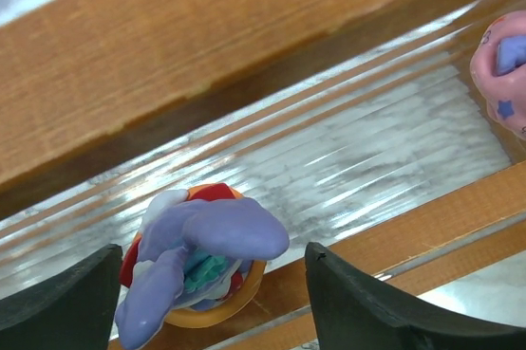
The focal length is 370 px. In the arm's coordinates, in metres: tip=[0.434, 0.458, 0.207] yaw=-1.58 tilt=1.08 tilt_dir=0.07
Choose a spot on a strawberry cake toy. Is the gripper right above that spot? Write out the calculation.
Strawberry cake toy: at (500, 61)
Where the gripper would land: (212, 252)
Error right in the image ≈ 0.119 m
Error up in the image ≈ 0.075 m
Image right, in the arm's axes = (cos(yaw), sin(yaw)) = (cos(-1.58), sin(-1.58)) = (-0.009, -1.000)
Image up, in the arm's axes = (-sin(yaw), cos(yaw)) = (1.000, -0.009)
Move = error right × image right + error up × image up = 0.119 × (-0.009, -1.000) + 0.075 × (1.000, -0.009) = (0.074, -0.120) m
Target = tip + move = (0.434, 0.458) + (0.074, -0.120) = (0.508, 0.338) m
Length of the move = √(0.074² + (-0.120)²) = 0.141 m
Lined up (within 0.02 m)? 0.141 ≥ 0.02, so no
